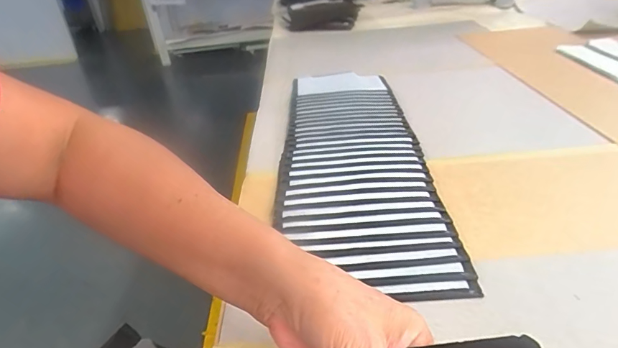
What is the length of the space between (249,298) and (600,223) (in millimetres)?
333

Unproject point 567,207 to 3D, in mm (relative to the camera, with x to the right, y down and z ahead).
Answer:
(256, 33, 413)

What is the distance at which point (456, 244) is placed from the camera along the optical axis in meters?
0.375

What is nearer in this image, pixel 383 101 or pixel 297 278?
pixel 297 278

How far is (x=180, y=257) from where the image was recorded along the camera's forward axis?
0.273m

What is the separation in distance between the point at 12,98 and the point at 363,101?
0.489 meters

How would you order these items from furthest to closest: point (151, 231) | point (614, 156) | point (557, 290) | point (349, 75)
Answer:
point (349, 75) > point (614, 156) > point (557, 290) > point (151, 231)

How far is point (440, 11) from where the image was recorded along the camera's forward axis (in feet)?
4.032

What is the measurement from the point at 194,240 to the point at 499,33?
906mm

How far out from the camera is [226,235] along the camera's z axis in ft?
0.864

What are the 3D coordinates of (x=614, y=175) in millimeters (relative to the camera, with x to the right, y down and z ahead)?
(327, 1, 448)

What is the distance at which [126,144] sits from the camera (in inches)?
12.07

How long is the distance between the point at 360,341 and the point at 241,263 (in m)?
0.085

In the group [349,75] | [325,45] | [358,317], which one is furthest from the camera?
[325,45]

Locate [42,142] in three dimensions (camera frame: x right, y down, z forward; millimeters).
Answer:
(-189, -23, 295)

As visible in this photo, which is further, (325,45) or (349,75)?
(325,45)

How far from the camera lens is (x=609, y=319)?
30.0 cm

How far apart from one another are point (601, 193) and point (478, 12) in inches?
33.04

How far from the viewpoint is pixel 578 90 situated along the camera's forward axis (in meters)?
0.682

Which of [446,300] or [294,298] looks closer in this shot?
[294,298]

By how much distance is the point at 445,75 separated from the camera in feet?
2.533

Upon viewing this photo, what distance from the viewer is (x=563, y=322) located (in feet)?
0.997

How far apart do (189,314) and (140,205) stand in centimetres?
29.5
